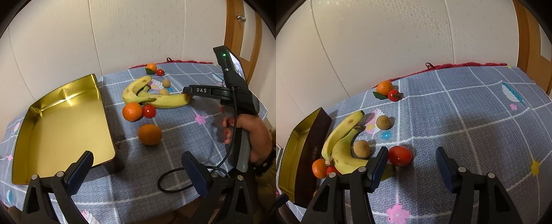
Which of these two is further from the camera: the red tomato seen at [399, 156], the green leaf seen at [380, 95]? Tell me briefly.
The green leaf is the more distant one.
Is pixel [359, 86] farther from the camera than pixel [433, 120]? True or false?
true
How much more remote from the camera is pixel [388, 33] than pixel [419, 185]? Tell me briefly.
10.6 cm, approximately.
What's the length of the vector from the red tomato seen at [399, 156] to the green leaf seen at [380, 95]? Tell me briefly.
Around 16.3 cm, point to point.
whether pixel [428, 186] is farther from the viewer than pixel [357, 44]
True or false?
false
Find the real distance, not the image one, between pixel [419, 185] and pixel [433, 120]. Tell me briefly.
Somewhere around 10.4 cm.
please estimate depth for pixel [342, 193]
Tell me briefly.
It's about 5.4 cm away.
